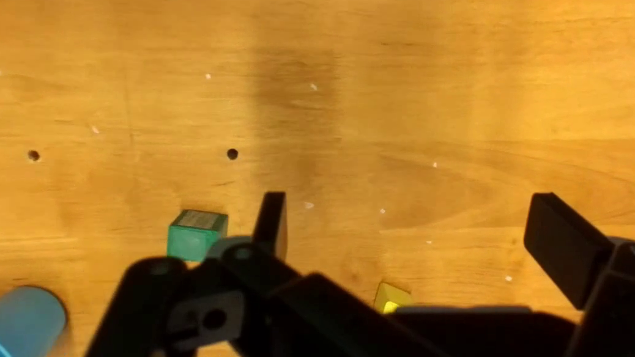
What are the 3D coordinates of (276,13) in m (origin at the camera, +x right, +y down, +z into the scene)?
(-0.032, -0.129, 0.351)

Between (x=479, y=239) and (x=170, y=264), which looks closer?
(x=170, y=264)

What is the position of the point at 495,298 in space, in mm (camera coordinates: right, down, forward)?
(161, 108, 400)

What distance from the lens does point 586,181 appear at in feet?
1.235

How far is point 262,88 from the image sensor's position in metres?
0.363

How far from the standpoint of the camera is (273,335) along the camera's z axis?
0.097m

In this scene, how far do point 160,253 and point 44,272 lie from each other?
103 millimetres

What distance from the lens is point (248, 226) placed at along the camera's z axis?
389 millimetres

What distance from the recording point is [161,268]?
10.5 cm

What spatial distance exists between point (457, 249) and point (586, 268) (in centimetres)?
27.2

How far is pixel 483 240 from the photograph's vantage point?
1.276 ft

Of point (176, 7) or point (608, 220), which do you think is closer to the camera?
point (176, 7)

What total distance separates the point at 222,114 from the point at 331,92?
0.295ft

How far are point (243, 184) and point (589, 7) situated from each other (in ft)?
1.023

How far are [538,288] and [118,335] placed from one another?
396mm

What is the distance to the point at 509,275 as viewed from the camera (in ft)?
1.297

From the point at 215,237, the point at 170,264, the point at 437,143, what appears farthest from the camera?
the point at 437,143

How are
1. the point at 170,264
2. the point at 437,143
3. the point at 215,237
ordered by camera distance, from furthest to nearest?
1. the point at 437,143
2. the point at 215,237
3. the point at 170,264

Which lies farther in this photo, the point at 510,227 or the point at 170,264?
the point at 510,227

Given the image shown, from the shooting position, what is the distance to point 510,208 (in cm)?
38.2

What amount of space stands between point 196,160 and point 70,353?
21.7 centimetres

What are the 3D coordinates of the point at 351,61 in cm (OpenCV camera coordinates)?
(2.7, -9.4, 35.8)

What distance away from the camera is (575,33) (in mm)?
351
